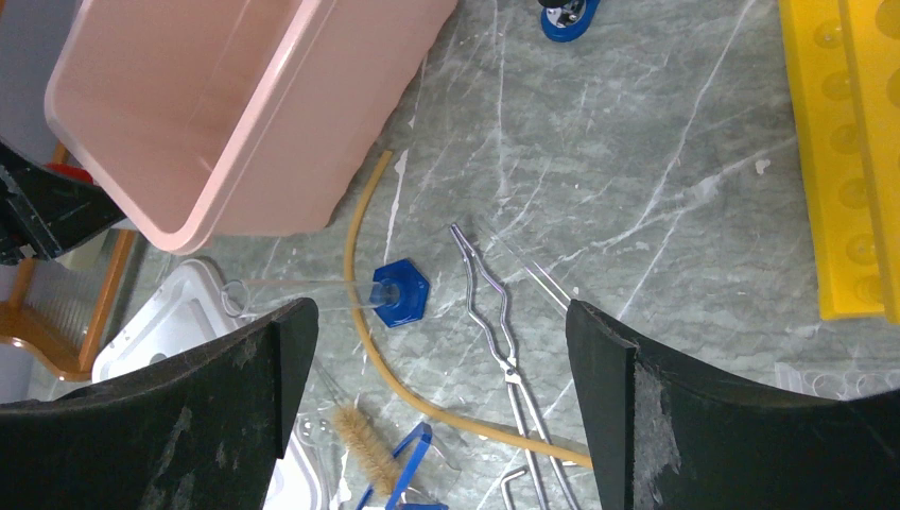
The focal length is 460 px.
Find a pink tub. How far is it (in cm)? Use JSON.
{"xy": [223, 100], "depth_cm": 44.8}
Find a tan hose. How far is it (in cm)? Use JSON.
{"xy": [538, 446], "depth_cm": 32.3}
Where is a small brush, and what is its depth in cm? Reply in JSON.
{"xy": [369, 452], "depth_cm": 36.8}
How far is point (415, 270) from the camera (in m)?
0.380
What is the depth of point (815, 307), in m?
0.273
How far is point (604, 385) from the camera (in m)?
0.109
